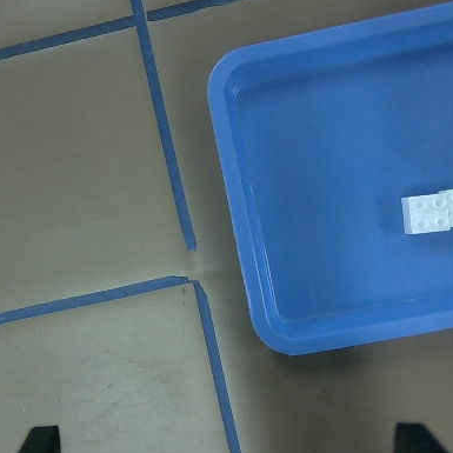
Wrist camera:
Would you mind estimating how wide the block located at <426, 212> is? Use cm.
3.6 cm

